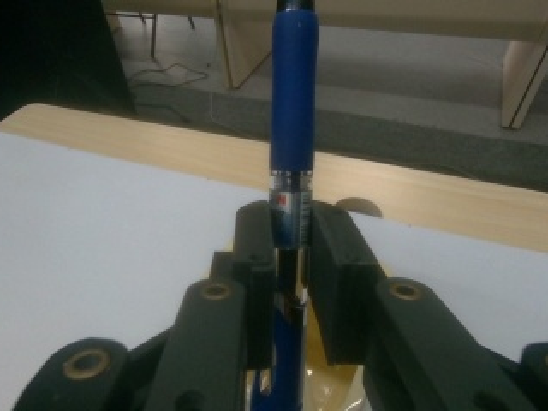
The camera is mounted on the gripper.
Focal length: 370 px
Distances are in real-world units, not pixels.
The segment joining the spot at (5, 48) and the spot at (514, 105) has a length of one hundred seventy-six centimetres.
With the spot at (5, 48) set to zero depth, the spot at (514, 105) sits at thirty-five centimetres.
The segment joining the spot at (225, 35) and the spot at (547, 129) has a length of one hundred thirty-one centimetres.
The distance between the lens and the spot at (547, 129) is one hundred forty-six centimetres.
The 3D distance between the spot at (213, 137) and the spot at (43, 235) comes to twenty-two centimetres.
For the spot at (43, 235) versus the spot at (45, 65), closer to the camera is the spot at (43, 235).
